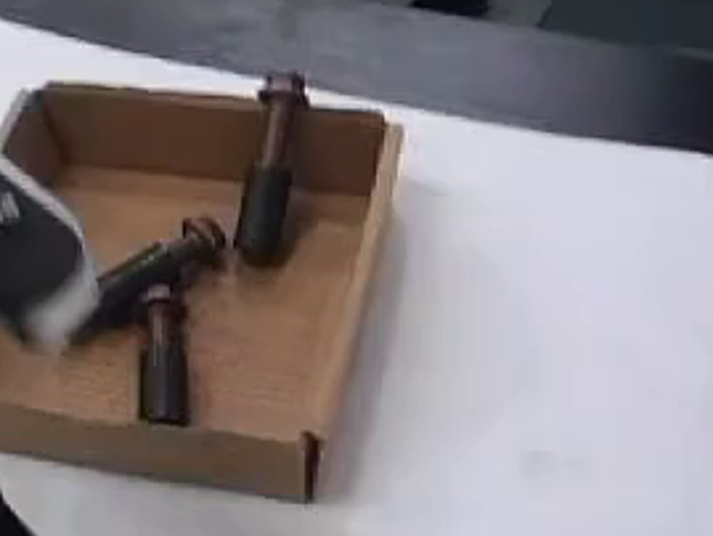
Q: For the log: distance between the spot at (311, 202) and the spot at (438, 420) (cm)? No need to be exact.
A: 12
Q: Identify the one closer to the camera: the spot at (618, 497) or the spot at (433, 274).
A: spot at (618, 497)
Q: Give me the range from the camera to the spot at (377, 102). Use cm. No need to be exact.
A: 59
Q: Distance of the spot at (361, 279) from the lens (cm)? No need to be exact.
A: 45
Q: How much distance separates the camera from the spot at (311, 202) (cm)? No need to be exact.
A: 54
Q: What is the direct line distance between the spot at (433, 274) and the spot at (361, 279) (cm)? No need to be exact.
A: 7
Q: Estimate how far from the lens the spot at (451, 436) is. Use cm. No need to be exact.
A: 46
